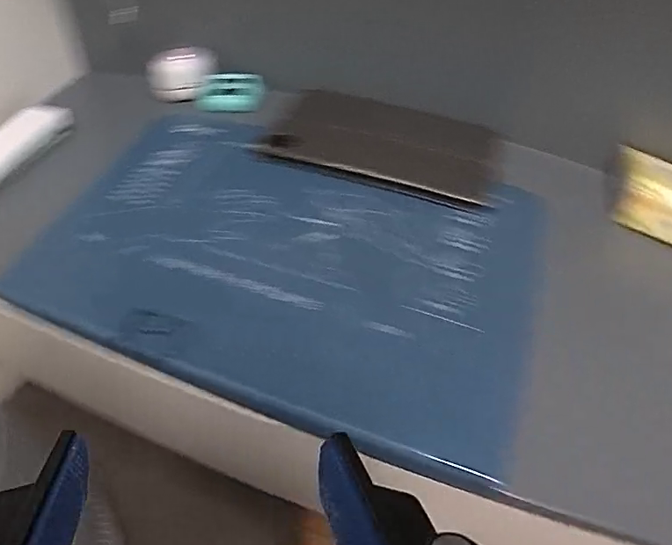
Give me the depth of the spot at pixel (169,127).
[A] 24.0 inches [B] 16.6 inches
A
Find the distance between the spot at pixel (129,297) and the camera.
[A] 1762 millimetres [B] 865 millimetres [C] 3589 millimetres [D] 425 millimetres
D
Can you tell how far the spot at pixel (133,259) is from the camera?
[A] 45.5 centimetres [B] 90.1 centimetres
A
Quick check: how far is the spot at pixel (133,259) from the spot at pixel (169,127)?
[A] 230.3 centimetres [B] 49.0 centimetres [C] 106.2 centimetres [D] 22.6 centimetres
D
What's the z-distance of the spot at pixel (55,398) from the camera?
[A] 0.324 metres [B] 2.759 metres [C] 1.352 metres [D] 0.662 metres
D
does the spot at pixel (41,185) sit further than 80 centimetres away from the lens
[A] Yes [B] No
B
